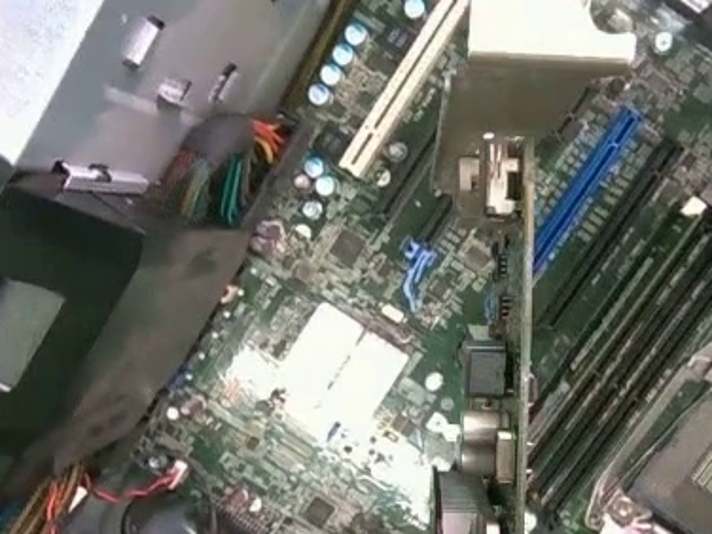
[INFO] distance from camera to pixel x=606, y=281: 11.8 inches
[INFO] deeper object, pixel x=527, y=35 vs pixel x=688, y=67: Pixel x=688, y=67
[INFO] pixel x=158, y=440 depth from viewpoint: 13.2 inches
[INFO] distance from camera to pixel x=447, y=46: 12.0 inches
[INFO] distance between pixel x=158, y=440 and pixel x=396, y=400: 4.3 inches
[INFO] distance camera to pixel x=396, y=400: 12.5 inches
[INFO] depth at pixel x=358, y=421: 12.6 inches
